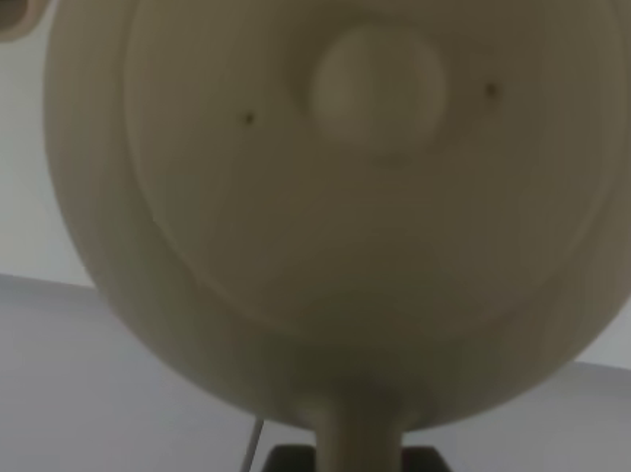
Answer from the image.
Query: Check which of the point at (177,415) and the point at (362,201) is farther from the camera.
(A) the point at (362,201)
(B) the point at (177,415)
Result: B
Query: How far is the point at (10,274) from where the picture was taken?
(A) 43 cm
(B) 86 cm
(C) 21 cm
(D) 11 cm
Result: A
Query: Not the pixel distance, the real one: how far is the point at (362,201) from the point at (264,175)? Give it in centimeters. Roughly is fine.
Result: 1 cm
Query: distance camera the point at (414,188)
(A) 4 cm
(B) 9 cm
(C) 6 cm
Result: B
